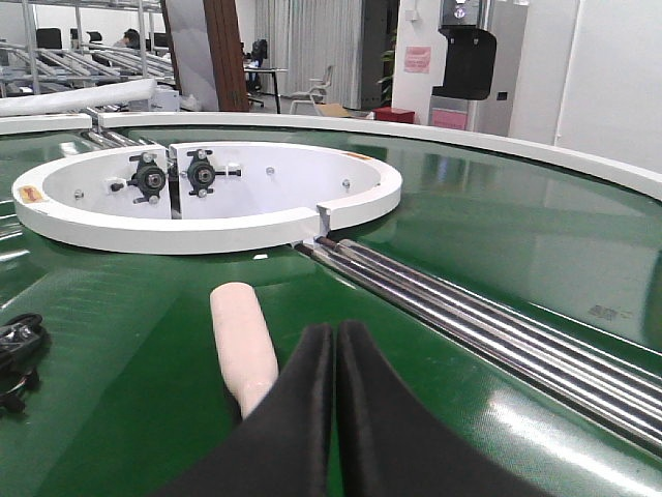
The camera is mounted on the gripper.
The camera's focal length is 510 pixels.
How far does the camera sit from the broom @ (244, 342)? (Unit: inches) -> about 14.1 in
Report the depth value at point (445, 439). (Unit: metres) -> about 0.076 m
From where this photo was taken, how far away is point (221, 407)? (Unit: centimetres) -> about 38.0 cm
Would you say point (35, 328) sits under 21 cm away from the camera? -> no
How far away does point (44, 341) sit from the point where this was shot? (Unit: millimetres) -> about 450 mm
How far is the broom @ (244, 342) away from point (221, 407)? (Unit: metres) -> about 0.060 m
